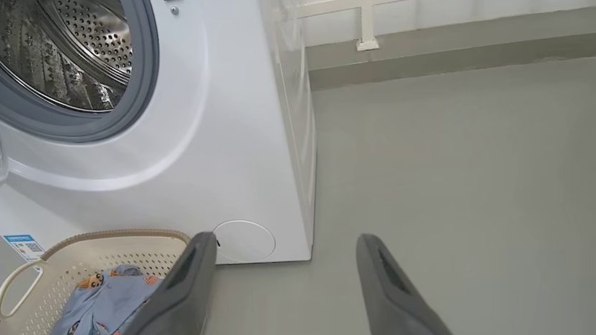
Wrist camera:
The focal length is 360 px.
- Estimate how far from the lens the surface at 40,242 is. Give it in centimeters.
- It's 61.4 centimeters away.
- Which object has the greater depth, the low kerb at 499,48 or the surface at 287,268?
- The low kerb at 499,48.
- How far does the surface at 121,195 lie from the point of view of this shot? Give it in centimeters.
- Somewhere near 53.0 centimeters.
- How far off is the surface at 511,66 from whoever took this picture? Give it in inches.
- I'd estimate 44.0 inches.
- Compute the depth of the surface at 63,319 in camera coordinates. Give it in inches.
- It's 20.7 inches away.
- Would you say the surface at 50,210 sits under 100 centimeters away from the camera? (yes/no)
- Yes
